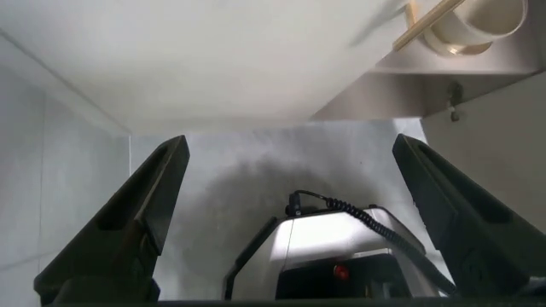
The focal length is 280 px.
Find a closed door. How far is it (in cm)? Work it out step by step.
Pixel: (213, 59)
Endpoints: (43, 66), (374, 66)
Apparent size = 374 - 43 = 331 px
Real size ≈ 34.4 cm
Depth = focal length × real size / apparent size = 280 × 34.4 / 331 = 29.1 cm
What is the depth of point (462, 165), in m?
0.69
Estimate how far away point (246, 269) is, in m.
0.52
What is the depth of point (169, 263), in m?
0.68
